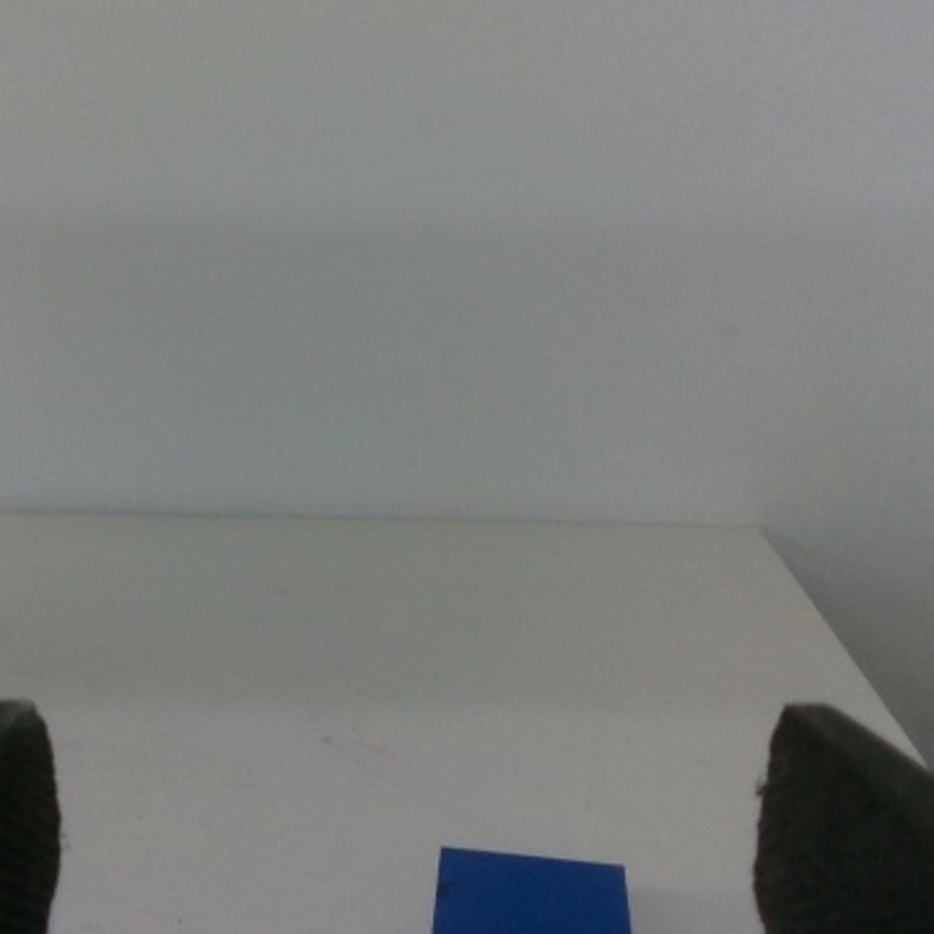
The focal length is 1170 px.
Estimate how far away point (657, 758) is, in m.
0.45
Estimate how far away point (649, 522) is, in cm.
66.2
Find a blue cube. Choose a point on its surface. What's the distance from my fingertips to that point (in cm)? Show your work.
Where the fingertips would meet: at (408, 789), depth ≈ 11.9 cm
Blue cube: at (535, 891), depth ≈ 32.7 cm
Ahead = object depth − fingertip depth = 32.7 − 11.9 = 20.8 cm
Right of the fingertips ≈ 4.8 cm
Down from the fingertips ≈ 8.4 cm
Distance = √(ahead² + right² + down²) = √(20.8² + 4.8² + 8.4²) = 22.9 cm
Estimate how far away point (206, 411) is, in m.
0.65
